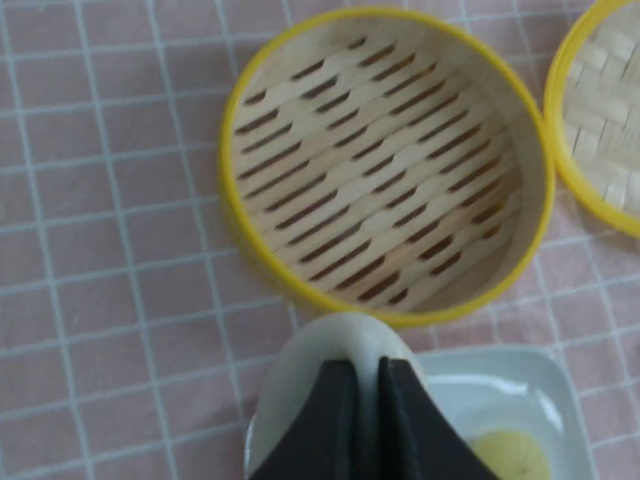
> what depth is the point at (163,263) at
It's 399 millimetres away.
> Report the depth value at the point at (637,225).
Somewhere near 458 millimetres.
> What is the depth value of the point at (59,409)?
The depth is 372 millimetres.
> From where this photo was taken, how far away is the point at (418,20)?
The point at (418,20) sits about 404 millimetres away.
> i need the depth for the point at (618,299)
Its depth is about 457 millimetres.
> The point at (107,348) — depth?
It's roughly 383 millimetres from the lens.
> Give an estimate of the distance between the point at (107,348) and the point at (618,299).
Best guess: 370 millimetres.
